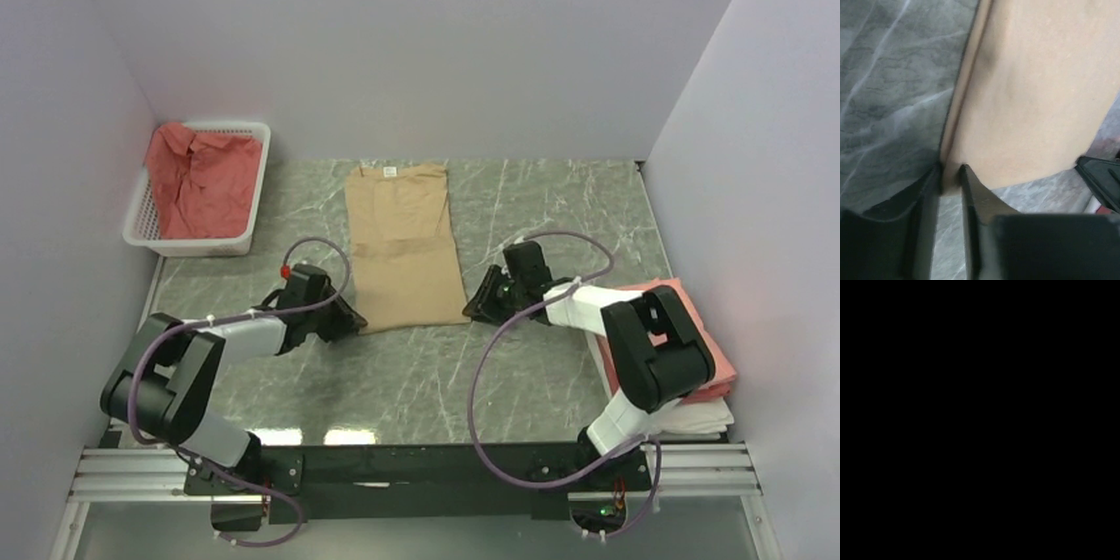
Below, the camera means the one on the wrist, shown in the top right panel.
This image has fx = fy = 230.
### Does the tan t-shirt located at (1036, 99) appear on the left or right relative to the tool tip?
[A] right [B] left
A

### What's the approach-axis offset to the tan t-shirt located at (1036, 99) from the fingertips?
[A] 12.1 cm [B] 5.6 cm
B

